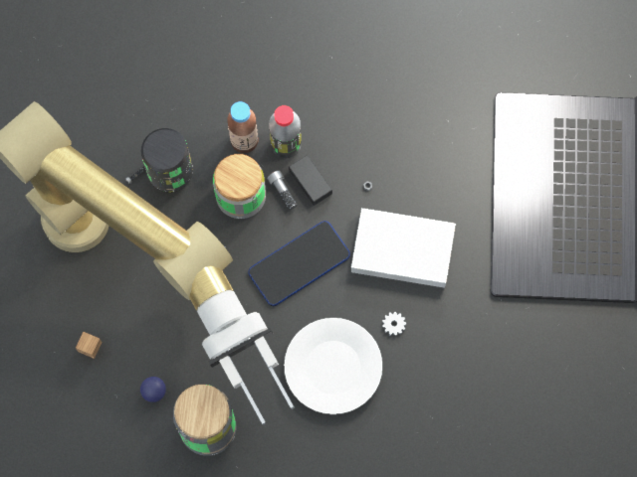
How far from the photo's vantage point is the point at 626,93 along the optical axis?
2887mm

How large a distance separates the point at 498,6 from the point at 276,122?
46.0cm

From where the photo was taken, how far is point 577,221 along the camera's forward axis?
110.73 inches

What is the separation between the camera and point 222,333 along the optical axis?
259.4 centimetres

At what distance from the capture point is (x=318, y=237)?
2.813 meters

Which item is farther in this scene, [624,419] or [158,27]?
[158,27]

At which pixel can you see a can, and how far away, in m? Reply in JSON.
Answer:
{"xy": [166, 160], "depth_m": 2.744}

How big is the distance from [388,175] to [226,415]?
0.514 m

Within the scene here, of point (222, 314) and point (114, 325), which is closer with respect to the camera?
point (222, 314)

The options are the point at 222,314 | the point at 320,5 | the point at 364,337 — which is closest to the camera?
the point at 222,314

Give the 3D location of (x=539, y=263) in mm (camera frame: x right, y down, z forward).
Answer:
(354, 41, 2794)

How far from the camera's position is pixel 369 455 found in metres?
2.722

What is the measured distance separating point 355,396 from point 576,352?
0.358 metres

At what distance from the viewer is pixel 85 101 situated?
2.889m

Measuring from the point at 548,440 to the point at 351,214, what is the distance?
0.480 m

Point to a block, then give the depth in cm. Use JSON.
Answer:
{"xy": [311, 180], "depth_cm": 282.4}

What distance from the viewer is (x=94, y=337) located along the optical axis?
9.018 ft

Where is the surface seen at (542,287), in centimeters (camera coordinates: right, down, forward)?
(35.7, 7.8, 278.3)

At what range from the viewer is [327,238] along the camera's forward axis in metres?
2.812
